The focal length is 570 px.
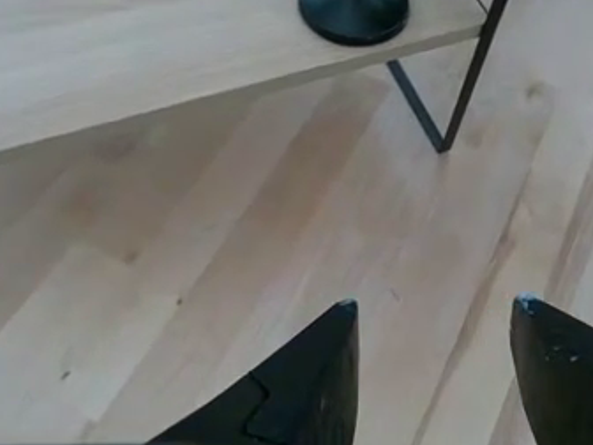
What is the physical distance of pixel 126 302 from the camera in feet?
1.395

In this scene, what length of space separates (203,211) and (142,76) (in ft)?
0.483

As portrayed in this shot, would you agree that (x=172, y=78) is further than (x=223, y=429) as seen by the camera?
Yes

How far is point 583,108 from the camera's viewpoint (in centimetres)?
49.9

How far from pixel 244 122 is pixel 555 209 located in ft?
0.890

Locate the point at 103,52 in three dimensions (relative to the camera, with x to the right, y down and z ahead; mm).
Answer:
(-107, -96, 338)

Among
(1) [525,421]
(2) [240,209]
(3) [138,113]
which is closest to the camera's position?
(3) [138,113]

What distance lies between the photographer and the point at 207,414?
68 millimetres

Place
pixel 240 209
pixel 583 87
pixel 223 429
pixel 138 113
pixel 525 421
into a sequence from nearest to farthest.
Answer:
pixel 223 429
pixel 138 113
pixel 525 421
pixel 240 209
pixel 583 87

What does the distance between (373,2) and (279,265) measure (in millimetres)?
198

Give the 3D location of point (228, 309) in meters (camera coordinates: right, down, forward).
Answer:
(-0.047, 0.063, 0.421)

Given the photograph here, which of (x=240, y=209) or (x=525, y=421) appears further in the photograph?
(x=240, y=209)

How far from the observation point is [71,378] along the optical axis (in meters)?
0.402

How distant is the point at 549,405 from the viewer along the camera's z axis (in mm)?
83

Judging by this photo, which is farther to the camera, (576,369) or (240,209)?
(240,209)

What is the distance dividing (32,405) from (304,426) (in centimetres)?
38.4

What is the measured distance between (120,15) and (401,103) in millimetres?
247

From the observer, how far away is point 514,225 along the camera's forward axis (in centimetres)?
44.6

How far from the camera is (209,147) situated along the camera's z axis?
483mm

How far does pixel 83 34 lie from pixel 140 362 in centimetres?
21.2

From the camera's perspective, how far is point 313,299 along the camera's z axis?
0.423m

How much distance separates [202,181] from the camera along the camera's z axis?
46.9 centimetres

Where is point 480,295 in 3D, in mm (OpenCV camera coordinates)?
(140, 56, 420)
